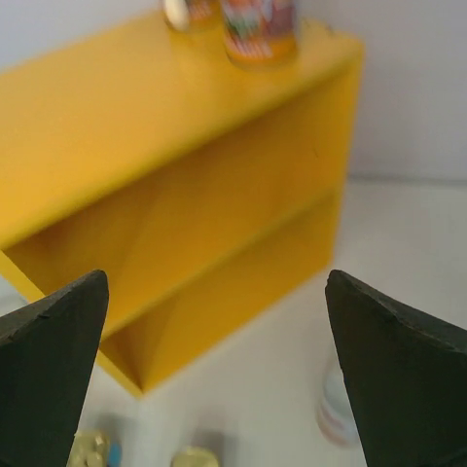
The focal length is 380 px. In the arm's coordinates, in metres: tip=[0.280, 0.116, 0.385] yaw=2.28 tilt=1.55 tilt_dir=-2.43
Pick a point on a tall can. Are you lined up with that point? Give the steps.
Tall can: pixel (260, 26)
Spot straight below the gripper: (264, 441)
Error right in the picture: about 0.032 m
Error up in the picture: about 0.231 m
Picture right, in the arm's axes = (cos(yaw), sin(yaw)) = (cos(2.28), sin(2.28)) = (-0.651, 0.759)
Picture up, in the arm's axes = (-sin(yaw), cos(yaw)) = (-0.759, -0.651)
Move = error right * picture right + error up * picture up = 0.032 * (-0.651, 0.759) + 0.231 * (-0.759, -0.651) = (-0.196, -0.126) m
Goal = tip + move = (0.280, 0.116) + (-0.196, -0.126) = (0.084, -0.010) m
Distance to move = sqrt((-0.196)^2 + (-0.126)^2) = 0.233 m
Lined up (within 0.02 m)? 0.233 >= 0.02, so no
